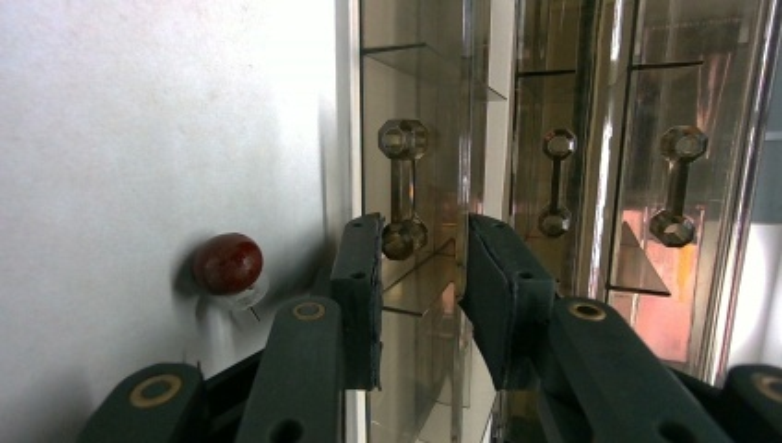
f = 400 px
The small red ball: how wide (inches)? Format: JSON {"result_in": 0.4}
